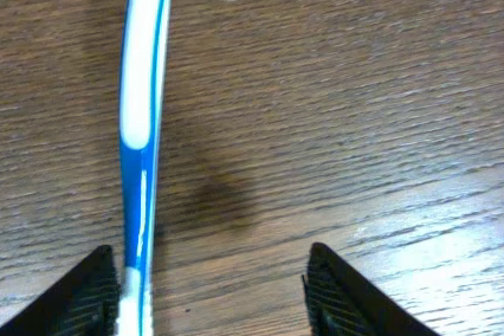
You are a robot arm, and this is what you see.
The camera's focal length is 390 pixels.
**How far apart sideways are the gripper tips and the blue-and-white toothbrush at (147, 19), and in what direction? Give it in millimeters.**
left 15 millimeters

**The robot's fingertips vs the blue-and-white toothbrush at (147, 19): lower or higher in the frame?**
lower

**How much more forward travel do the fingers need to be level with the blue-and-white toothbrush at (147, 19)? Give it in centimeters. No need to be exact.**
2 centimeters

